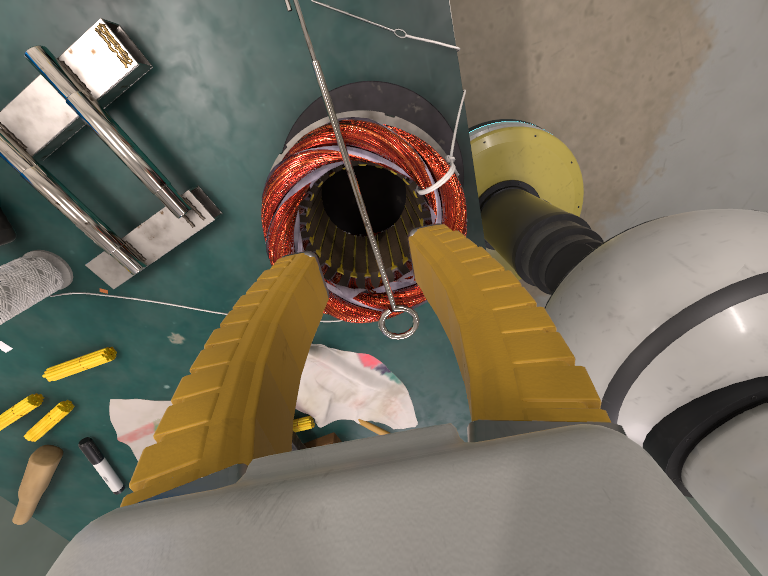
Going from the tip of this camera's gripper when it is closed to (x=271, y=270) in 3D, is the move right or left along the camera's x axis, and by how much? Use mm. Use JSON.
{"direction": "left", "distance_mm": 42}

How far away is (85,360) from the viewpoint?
1.472ft

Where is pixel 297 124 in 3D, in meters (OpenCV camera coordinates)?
(-0.086, -0.163, 0.331)

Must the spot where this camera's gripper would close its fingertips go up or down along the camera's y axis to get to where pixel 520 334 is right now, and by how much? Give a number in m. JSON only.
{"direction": "down", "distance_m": 0.022}

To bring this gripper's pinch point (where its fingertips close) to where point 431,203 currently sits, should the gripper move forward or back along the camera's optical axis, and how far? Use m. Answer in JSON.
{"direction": "forward", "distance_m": 0.053}

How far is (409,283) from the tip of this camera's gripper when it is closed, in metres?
0.09

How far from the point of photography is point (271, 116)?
0.34 meters

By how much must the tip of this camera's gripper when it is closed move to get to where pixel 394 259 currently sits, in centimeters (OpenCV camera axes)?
(1.8, -1.4, 11.7)

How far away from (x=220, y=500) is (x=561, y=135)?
4.290 ft

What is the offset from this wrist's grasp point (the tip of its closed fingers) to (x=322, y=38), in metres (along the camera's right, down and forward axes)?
(-0.049, -0.225, 0.144)

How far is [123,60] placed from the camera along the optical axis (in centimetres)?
29.1

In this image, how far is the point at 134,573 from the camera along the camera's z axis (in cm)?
4.1

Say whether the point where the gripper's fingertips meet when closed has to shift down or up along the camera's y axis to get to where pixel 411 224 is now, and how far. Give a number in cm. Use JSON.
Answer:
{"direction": "up", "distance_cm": 4.6}

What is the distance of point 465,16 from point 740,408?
1066 mm

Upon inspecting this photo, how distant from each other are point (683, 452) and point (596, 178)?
1.09 meters

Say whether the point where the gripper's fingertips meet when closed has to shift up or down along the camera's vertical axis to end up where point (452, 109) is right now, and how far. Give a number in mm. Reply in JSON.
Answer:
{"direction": "up", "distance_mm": 177}

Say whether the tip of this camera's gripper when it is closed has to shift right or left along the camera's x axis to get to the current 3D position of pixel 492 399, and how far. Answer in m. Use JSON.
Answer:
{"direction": "right", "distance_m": 0.031}

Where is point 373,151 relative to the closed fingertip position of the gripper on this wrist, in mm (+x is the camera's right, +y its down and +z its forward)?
(2, -73, 34)

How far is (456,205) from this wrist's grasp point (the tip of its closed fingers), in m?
0.09

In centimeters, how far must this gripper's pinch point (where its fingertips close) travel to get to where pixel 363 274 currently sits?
11.2
